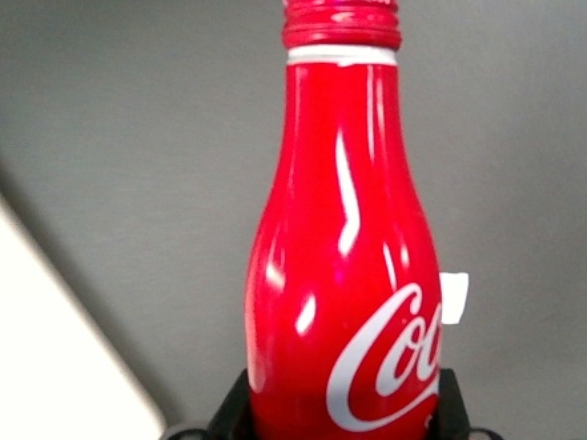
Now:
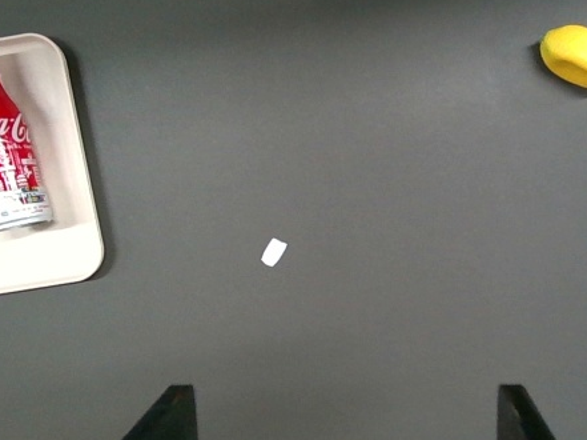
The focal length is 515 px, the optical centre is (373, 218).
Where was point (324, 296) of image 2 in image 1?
[571, 323]
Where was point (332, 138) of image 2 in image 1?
[469, 28]
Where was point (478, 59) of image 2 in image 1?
out of view
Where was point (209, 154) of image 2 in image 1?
[259, 160]
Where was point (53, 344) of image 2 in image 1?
out of view
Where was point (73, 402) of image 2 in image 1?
out of view
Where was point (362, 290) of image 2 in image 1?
out of view
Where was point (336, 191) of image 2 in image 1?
[517, 125]
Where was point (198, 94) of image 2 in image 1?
[191, 60]
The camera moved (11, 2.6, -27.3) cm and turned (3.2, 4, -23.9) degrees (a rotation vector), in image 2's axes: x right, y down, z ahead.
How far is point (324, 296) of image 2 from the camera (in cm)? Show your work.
In image 1: (571, 323)
Lens distortion: small
With the camera's turn undone = (571, 323) rotated by (-3.2, -4, 23.9) degrees = (470, 414)
Parallax in x = 470 - 324 = 146 px
Pixels from centre = 470 - 373 = 97 px
Depth = (focal length · move right - pixels from centre · move ahead) / parallax = (515 · 11 - 97 · (-27.3)) / 146 = (5665 - (-2648.1)) / 146 = 8313.1 / 146 = 56.9 cm
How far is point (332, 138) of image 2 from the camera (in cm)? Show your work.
In image 1: (469, 28)
Lens distortion: small
With the camera's turn undone = (469, 28) rotated by (-3.2, -4, 23.9) degrees = (492, 108)
Parallax in x = 492 - 332 = 160 px
Pixels from centre = 492 - 373 = 119 px
Depth = (focal length · move right - pixels from centre · move ahead) / parallax = (515 · 11 - 119 · (-27.3)) / 160 = (5665 - (-3248.7)) / 160 = 8913.7 / 160 = 55.7 cm
